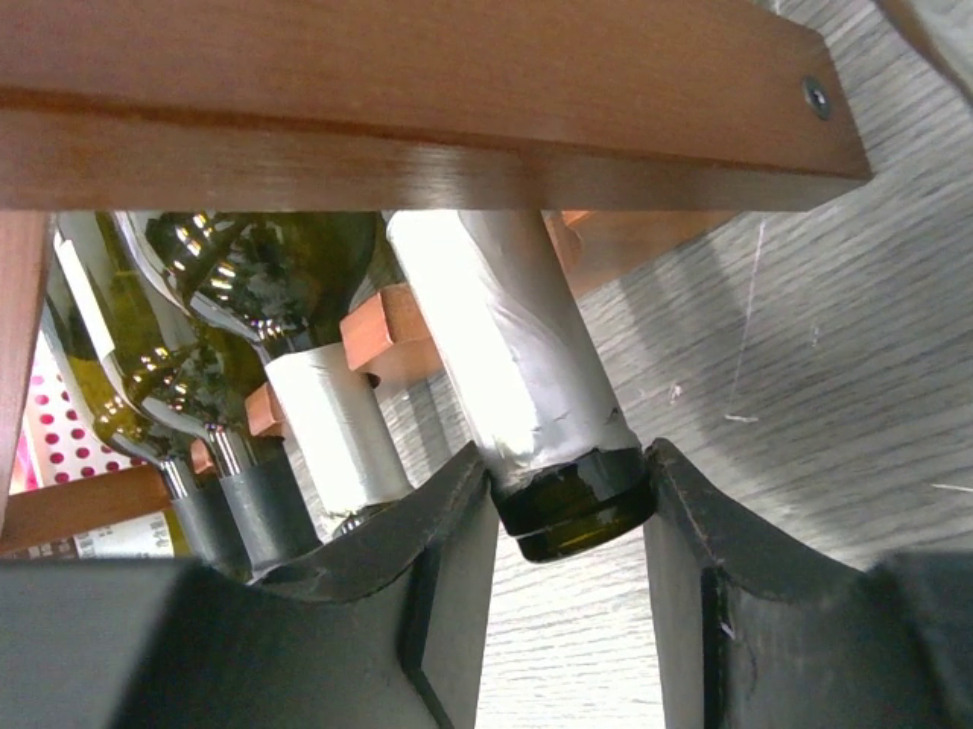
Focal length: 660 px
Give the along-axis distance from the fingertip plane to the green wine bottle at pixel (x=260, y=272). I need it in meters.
0.07
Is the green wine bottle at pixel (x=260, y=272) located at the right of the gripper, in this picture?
Nope.
